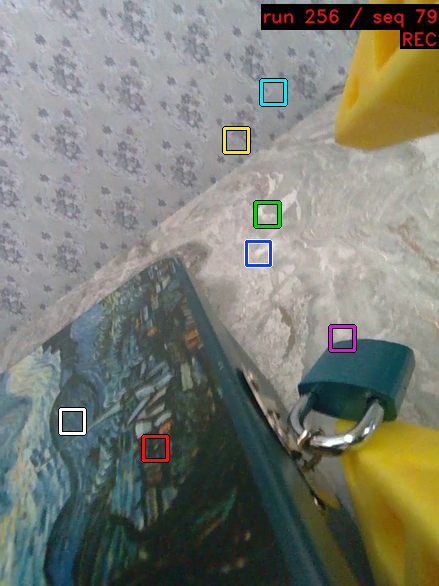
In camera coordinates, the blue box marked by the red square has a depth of 63 mm.
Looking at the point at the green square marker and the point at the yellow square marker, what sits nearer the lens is the point at the green square marker.
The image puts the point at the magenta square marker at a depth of 159 mm.
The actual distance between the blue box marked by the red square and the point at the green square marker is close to 275 mm.
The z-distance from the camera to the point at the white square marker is 79 mm.
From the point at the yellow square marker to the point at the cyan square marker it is 91 mm.
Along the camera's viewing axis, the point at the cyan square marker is 547 mm out.
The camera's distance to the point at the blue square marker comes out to 270 mm.
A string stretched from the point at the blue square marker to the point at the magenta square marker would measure 124 mm.
